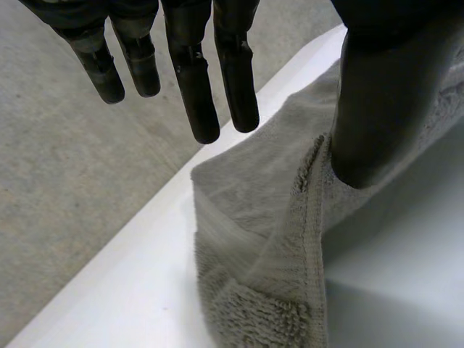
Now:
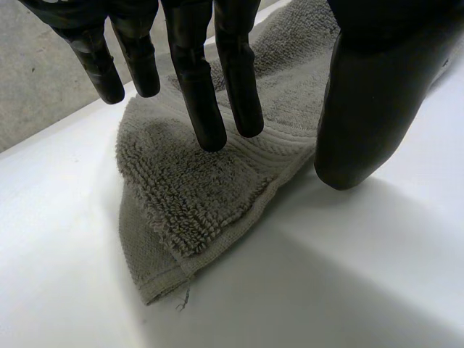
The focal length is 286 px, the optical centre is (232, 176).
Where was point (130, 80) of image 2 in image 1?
[162, 187]
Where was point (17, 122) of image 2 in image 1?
[69, 258]
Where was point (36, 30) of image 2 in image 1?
[75, 170]
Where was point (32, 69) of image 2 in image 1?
[76, 205]
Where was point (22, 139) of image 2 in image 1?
[76, 273]
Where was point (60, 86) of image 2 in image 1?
[102, 212]
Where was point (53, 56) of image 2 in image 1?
[92, 187]
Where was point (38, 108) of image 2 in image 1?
[86, 239]
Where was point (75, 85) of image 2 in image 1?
[115, 207]
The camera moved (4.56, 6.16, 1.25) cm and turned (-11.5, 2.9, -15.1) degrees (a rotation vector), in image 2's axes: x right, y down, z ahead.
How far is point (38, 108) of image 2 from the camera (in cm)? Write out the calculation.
Same point in image 1: (86, 239)
Lens distortion: small
Without the rotation = (86, 239) rotated by (11.5, -2.9, 15.1) degrees = (65, 140)
Parallax in y = 140 − 108 = 32 px
Pixels from centre = 140 − 176 = -36 px
Depth = (focal length × move down − pixels from centre × move ahead) / parallax = (286 × 6.16 − (-36) × 1.25) / 32 = (1761.76 − (-45)) / 32 = 1806.76 / 32 = 56.5 cm
